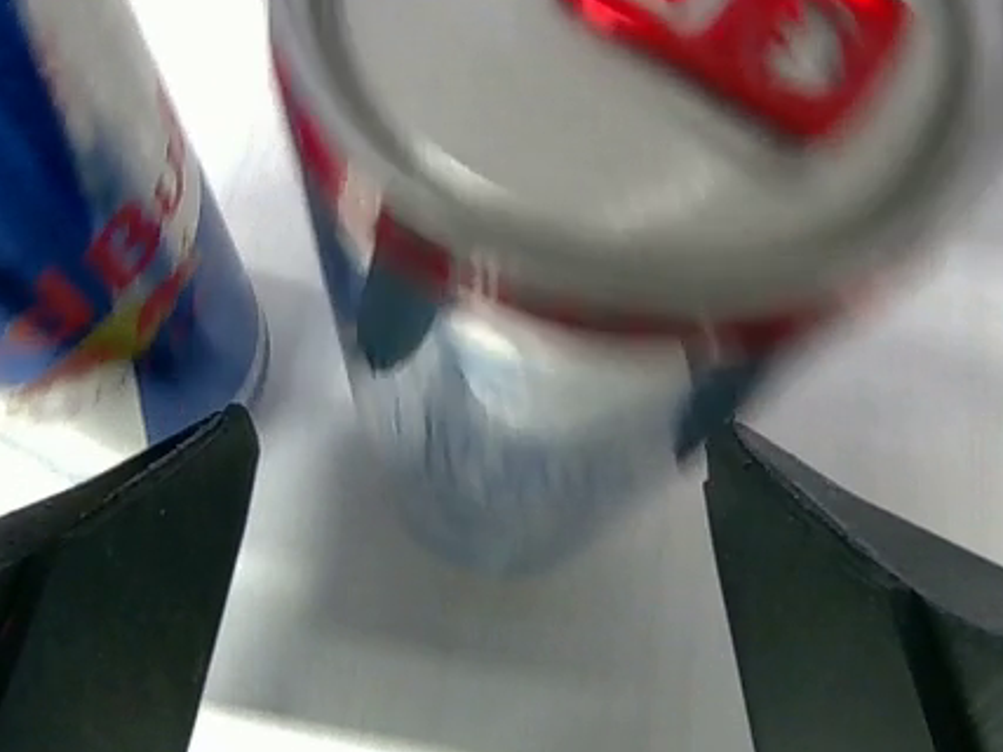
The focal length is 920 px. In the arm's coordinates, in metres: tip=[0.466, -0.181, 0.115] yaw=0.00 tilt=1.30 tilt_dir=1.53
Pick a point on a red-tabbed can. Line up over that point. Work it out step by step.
Red-tabbed can: pixel (611, 109)
Spot straight below the gripper: (476, 437)
Offset right in the picture ≈ 0.001 m
Offset up in the picture ≈ -0.007 m (as if seen from straight overhead; perspective puts the point's pixel above the landing spot)
Picture right, in the arm's axes = (cos(yaw), sin(yaw)) = (cos(0.00), sin(0.00)) = (1.000, 0.000)
Picture up, in the arm's axes = (-sin(yaw), cos(yaw)) = (0.000, 1.000)
Move = offset right × picture right + offset up × picture up = 0.001 × (1.000, 0.000) + (-0.007) × (0.000, 1.000) = (0.001, -0.007) m
Goal = tip + move = (0.466, -0.181) + (0.001, -0.007) = (0.467, -0.188) m
Distance to move = √(0.001² + (-0.007)²) = 0.007 m
Already lined up (within 0.02 m)? 0.007 < 0.02, so yes
